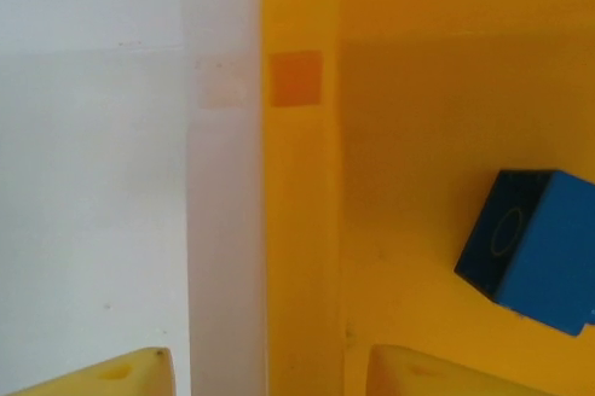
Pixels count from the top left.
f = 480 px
Input: Does the small blue brick at 550,236 fall inside a 10 centimetres radius around the gripper's fingertips?
Output: Yep.
Input: Should the orange bin at 451,42 be moved right or left so that it lands in the horizontal middle of the photo?
Output: left
Input: Considering only vertical motion in the image, which direction moves the gripper toward the orange bin at 451,42?
Output: up
